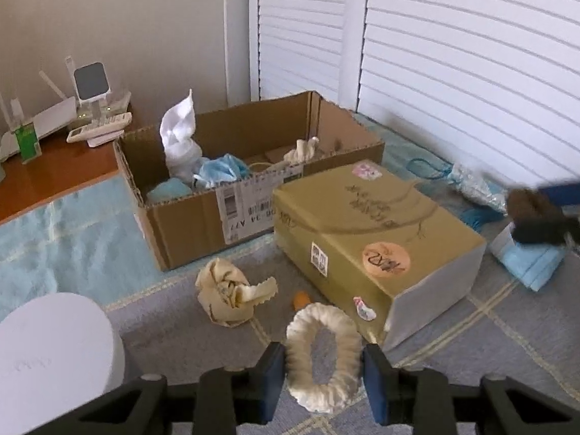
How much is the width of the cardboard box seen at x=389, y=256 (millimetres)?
141mm.
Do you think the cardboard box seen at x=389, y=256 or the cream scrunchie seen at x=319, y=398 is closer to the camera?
The cream scrunchie.
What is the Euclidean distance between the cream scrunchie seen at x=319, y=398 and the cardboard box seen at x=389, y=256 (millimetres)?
113mm.
